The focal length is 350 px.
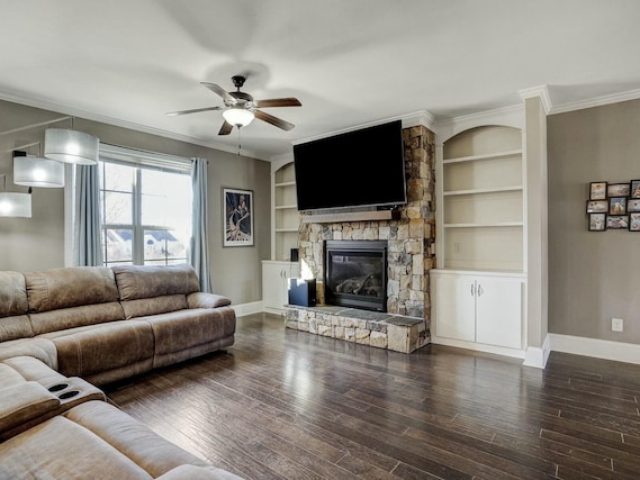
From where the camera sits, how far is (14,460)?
1330mm

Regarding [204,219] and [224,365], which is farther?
[204,219]

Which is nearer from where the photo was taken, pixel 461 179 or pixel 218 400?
pixel 218 400

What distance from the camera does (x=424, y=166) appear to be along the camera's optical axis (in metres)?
4.42

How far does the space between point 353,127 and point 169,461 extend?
4.37 meters

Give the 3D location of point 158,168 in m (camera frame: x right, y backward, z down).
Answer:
(-2.27, -4.89, -1.00)

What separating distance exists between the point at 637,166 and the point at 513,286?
170 centimetres

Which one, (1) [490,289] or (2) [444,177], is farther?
(2) [444,177]

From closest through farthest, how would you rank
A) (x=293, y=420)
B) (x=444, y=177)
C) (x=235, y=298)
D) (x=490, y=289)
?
(x=293, y=420)
(x=490, y=289)
(x=444, y=177)
(x=235, y=298)

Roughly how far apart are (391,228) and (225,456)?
3277 mm

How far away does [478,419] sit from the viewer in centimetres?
257

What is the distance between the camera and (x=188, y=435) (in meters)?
2.34

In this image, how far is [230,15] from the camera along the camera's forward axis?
2326 millimetres

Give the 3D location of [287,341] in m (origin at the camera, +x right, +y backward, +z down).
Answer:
(-0.42, -4.51, 1.30)

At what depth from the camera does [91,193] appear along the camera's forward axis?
13.2 ft

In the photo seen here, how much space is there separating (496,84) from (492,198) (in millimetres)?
1497

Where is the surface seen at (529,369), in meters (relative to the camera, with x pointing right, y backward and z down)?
(2.07, -3.56, 1.29)

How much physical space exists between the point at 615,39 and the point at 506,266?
8.17 feet

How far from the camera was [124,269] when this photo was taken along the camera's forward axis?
392cm

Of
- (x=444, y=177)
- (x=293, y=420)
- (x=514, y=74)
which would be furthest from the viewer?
(x=444, y=177)

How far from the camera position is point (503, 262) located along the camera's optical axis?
4.42 m

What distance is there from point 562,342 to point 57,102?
620 cm

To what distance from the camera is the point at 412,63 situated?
3.02m
